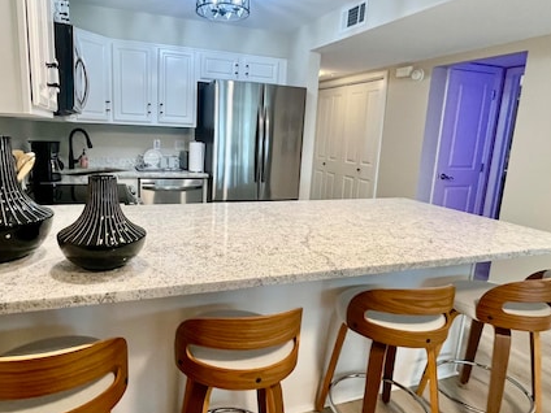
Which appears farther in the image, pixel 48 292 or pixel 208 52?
pixel 208 52

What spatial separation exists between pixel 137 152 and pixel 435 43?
3170mm

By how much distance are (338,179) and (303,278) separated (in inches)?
180

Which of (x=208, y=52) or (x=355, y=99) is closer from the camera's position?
(x=208, y=52)

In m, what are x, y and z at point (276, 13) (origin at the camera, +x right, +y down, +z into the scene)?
(-0.01, -1.90, 3.69)

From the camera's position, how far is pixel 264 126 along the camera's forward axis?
3.88 meters

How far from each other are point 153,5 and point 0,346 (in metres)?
3.35

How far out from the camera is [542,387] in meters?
2.34

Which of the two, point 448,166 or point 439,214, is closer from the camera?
point 439,214

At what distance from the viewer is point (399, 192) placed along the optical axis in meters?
4.55

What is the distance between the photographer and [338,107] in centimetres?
563

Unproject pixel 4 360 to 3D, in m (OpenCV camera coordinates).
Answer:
(-0.60, 0.34, 0.78)

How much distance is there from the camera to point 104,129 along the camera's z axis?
3.89 metres

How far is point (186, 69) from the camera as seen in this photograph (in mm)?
3900

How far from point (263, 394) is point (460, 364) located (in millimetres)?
1317

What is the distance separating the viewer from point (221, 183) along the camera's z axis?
3869mm

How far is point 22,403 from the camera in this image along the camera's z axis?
2.86 ft

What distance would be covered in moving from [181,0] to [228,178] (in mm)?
1723

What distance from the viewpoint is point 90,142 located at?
12.5ft

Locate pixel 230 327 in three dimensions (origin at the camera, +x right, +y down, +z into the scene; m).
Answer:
(-0.14, 0.36, 1.10)

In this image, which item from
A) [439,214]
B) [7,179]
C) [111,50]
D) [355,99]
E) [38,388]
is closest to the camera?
[38,388]

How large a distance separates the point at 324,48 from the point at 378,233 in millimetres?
2792

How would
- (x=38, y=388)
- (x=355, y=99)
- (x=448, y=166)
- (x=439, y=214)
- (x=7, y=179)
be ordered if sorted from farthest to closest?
(x=355, y=99), (x=448, y=166), (x=439, y=214), (x=7, y=179), (x=38, y=388)
